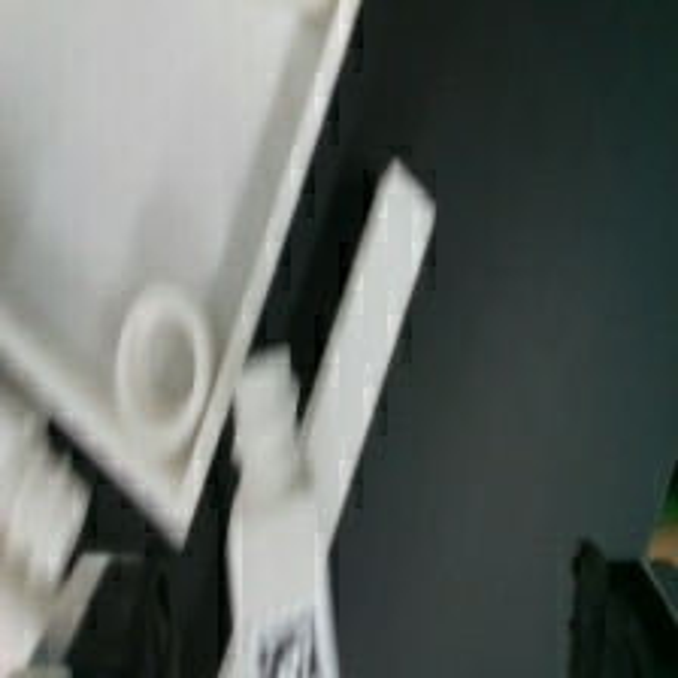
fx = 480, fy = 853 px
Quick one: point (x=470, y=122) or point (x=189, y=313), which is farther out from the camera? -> point (x=470, y=122)
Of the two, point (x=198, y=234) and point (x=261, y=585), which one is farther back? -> point (x=198, y=234)
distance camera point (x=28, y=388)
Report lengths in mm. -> roughly 200 mm
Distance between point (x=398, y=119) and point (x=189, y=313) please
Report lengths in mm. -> roughly 106 mm
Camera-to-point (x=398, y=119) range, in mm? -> roughly 222 mm
